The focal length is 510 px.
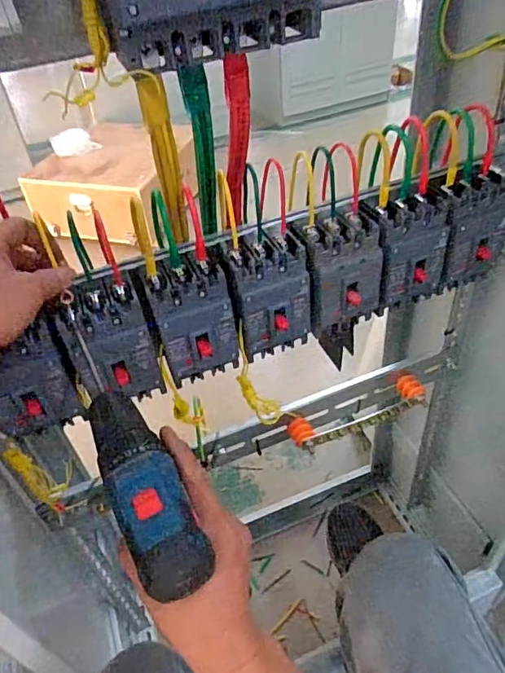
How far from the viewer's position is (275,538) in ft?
4.083

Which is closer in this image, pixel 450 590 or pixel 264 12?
pixel 264 12

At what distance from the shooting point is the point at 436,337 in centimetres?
87.9

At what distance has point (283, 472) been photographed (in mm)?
1355

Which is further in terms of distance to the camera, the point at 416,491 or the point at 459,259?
the point at 416,491

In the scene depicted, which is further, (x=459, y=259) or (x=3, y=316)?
(x=459, y=259)

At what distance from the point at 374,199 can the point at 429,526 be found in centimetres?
90.2

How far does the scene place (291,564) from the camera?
1.217 metres

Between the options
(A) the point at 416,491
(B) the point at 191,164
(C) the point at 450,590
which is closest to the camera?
(C) the point at 450,590

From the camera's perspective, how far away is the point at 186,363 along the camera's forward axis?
0.517 meters

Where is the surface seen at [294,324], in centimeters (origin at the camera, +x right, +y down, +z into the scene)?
(4.4, -1.3, 53.7)

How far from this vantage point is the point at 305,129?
2.636m

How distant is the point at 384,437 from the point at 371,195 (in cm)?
82.1

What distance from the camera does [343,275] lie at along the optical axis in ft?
1.724

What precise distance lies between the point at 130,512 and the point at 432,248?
41.8 centimetres

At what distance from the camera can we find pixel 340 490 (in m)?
1.287

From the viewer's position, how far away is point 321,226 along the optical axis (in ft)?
1.734

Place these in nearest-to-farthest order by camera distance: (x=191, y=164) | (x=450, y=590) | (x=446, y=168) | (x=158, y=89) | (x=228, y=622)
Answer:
(x=228, y=622)
(x=158, y=89)
(x=450, y=590)
(x=446, y=168)
(x=191, y=164)

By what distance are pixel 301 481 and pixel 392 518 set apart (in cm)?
24.3

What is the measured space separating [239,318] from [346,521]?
62.1cm

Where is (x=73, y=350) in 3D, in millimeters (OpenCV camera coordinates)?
(-163, 13, 462)

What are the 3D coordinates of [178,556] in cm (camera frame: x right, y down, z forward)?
(-4.5, 13.3, 30.6)

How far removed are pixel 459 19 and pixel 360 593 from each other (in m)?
0.664
